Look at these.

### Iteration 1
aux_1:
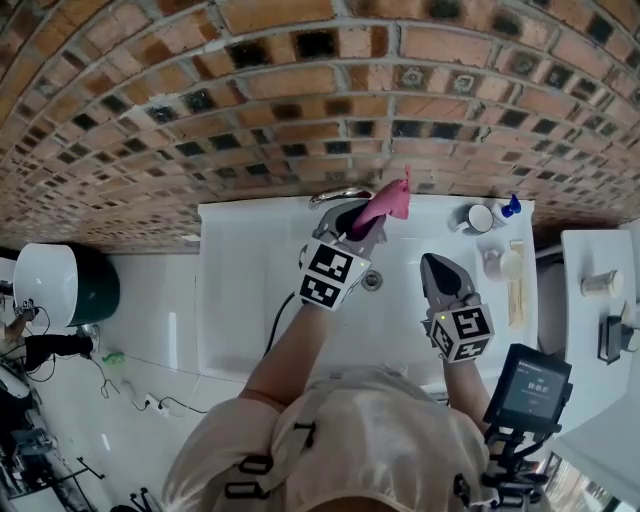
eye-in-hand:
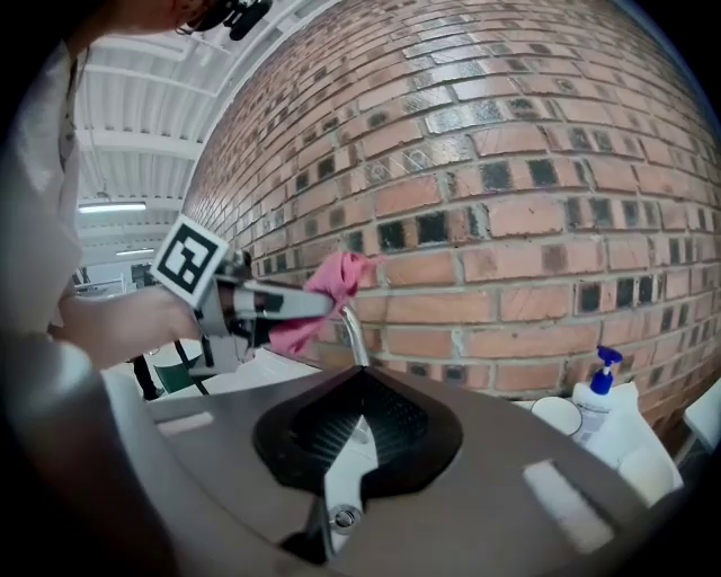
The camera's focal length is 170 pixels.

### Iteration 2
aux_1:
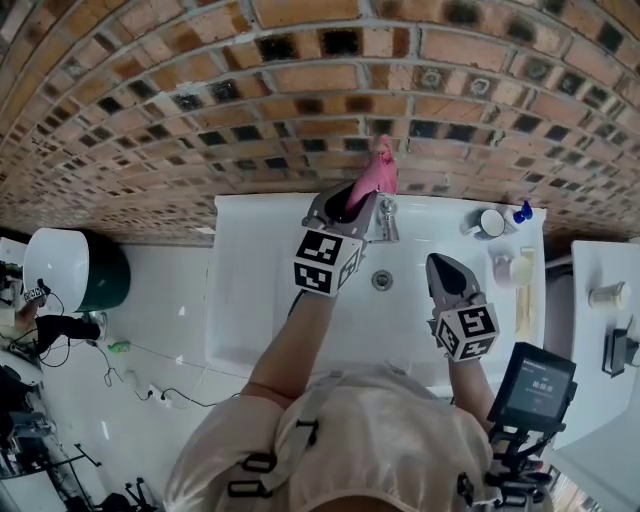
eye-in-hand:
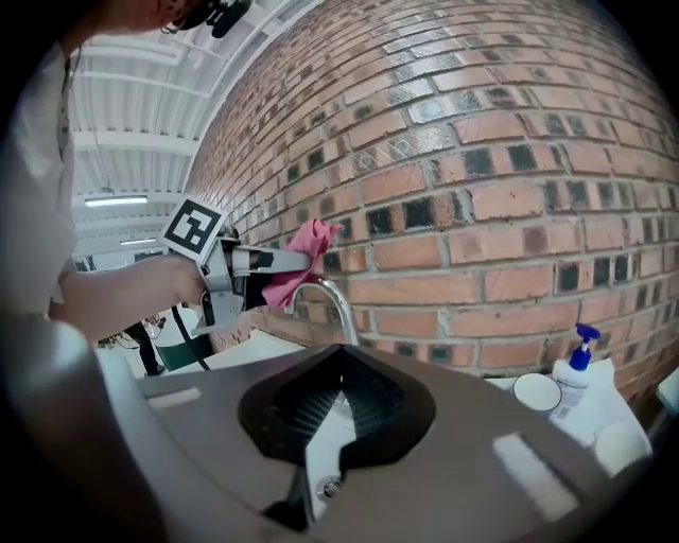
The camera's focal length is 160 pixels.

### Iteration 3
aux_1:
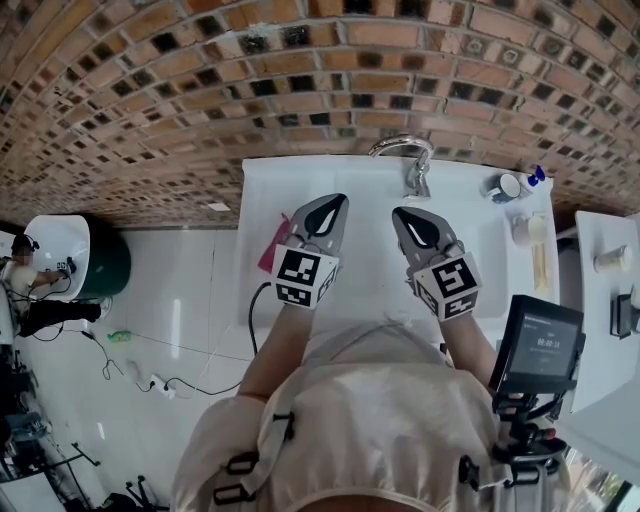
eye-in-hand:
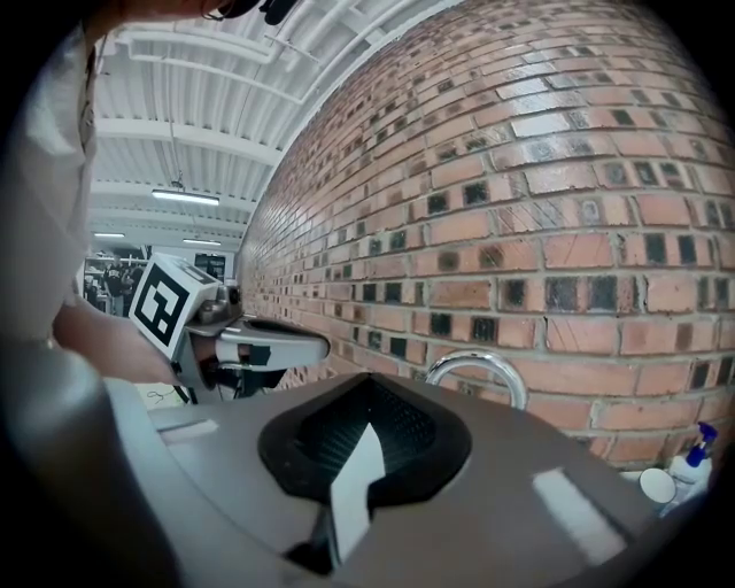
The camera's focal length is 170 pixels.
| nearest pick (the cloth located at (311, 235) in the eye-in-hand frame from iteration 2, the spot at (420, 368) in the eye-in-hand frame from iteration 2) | the spot at (420, 368) in the eye-in-hand frame from iteration 2 |
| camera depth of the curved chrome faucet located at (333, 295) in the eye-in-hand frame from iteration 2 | 24.6 cm |
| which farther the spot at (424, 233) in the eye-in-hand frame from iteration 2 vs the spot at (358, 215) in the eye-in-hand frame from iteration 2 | the spot at (358, 215) in the eye-in-hand frame from iteration 2 |
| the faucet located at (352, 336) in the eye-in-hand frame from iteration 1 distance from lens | 24.7 cm |
